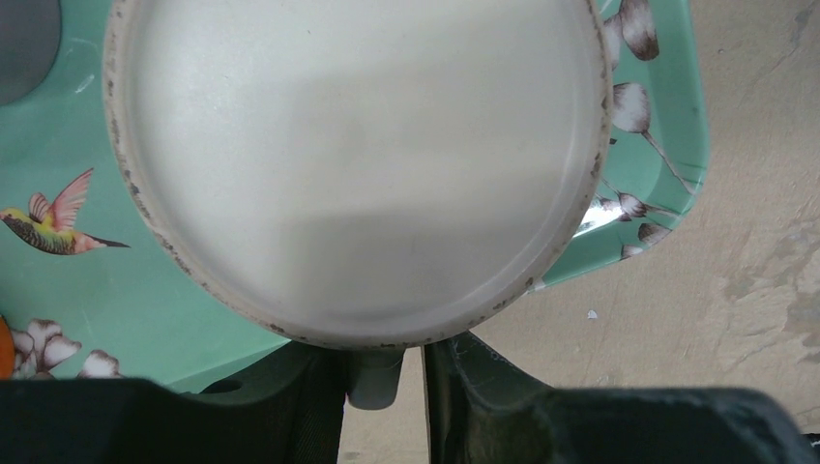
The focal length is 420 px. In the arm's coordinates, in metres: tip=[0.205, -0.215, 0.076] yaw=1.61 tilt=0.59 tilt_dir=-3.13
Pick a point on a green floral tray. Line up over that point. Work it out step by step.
Green floral tray: pixel (106, 311)
Spot straight below the gripper: (394, 306)
Offset right in the picture ≈ -0.149 m
Offset up in the picture ≈ -0.031 m
Picture right, in the arm's axes = (cos(yaw), sin(yaw)) = (cos(1.61), sin(1.61)) = (-0.039, 0.999)
Picture up, in the arm's axes = (-sin(yaw), cos(yaw)) = (-0.999, -0.039)
Move = offset right · picture right + offset up · picture up = -0.149 · (-0.039, 0.999) + (-0.031) · (-0.999, -0.039) = (0.037, -0.148) m
New position = tip + move = (0.205, -0.215) + (0.037, -0.148) = (0.242, -0.363) m
Distance to move = √(0.037² + (-0.148)²) = 0.153 m
Already lined up (within 0.02 m)? 0.153 ≥ 0.02, so no
